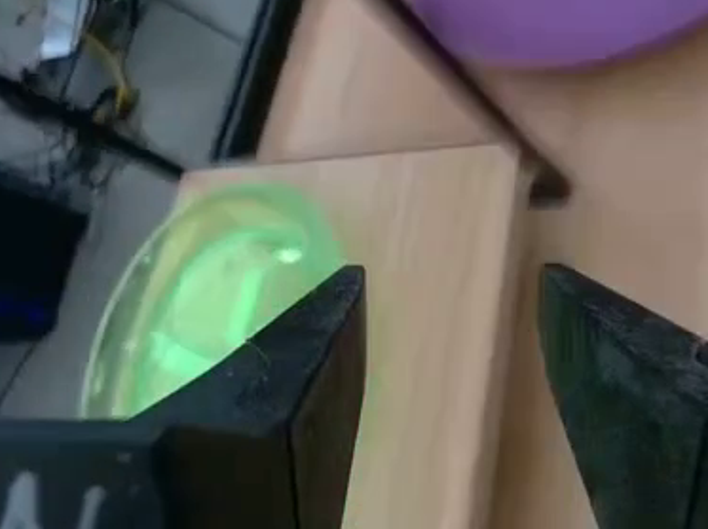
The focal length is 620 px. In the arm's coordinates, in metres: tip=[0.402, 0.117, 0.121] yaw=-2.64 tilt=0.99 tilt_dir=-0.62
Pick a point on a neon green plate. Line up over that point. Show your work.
Neon green plate: pixel (238, 255)
Spot straight below the gripper: (636, 403)
Error right in the image ≈ -0.145 m
Error up in the image ≈ 0.069 m
Image right, in the arm's axes = (cos(yaw), sin(yaw)) = (cos(-2.64), sin(-2.64)) = (-0.877, -0.481)
Image up, in the arm's axes = (-sin(yaw), cos(yaw)) = (0.481, -0.877)
Move = error right * image right + error up * image up = -0.145 * (-0.877, -0.481) + 0.069 * (0.481, -0.877) = (0.160, 0.009) m
New position = tip + move = (0.402, 0.117) + (0.160, 0.009) = (0.562, 0.126) m
Length of the move = sqrt(0.160^2 + 0.009^2) = 0.160 m
Lined up before the move (within 0.02 m)? 0.160 >= 0.02, so no
